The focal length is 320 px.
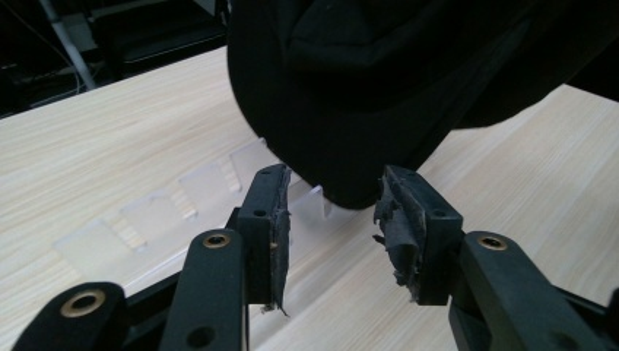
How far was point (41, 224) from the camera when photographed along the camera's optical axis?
0.888 feet

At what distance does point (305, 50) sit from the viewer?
16.9 cm

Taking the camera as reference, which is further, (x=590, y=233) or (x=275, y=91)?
(x=590, y=233)

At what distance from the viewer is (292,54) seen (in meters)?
0.174

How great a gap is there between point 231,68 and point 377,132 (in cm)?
11.8

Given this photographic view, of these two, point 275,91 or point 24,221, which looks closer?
point 275,91

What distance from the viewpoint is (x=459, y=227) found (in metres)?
0.075

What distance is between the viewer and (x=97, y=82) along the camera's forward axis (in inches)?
59.11

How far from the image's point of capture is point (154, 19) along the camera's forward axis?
1.111 meters

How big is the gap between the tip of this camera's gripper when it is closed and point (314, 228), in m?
0.155

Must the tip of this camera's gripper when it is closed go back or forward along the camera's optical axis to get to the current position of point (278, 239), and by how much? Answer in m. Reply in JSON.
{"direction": "back", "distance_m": 0.033}

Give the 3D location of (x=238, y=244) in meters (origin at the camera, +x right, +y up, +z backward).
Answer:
(-0.016, -0.015, -0.070)

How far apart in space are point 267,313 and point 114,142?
0.861 feet

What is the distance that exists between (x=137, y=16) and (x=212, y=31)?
0.995 feet

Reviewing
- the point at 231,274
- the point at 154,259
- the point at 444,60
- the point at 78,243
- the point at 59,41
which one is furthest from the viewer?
the point at 59,41

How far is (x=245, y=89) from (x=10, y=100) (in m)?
1.615

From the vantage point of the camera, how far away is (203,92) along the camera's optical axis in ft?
1.366

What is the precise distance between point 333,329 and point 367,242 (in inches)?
2.90

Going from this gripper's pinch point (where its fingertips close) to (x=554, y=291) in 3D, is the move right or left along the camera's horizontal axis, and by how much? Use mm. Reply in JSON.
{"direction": "right", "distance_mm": 34}

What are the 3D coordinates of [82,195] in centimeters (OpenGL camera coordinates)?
(-21.2, -1.8, -29.4)

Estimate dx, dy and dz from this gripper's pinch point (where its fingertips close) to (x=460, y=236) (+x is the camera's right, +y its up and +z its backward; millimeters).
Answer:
(27, -7, 38)

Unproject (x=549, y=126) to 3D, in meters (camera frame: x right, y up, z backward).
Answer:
(0.273, 0.056, -0.358)

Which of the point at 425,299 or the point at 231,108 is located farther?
the point at 231,108

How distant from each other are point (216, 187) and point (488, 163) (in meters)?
0.263

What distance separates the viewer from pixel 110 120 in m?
0.375

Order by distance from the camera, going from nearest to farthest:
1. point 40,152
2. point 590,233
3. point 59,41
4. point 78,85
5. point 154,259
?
point 154,259 < point 590,233 < point 40,152 < point 59,41 < point 78,85

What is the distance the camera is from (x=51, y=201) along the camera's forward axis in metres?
0.289
